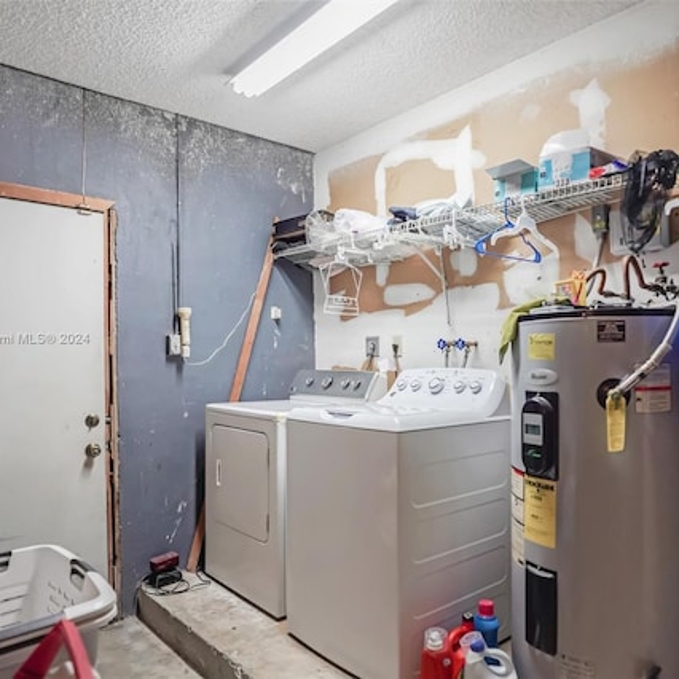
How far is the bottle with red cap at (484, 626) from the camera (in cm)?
190.0
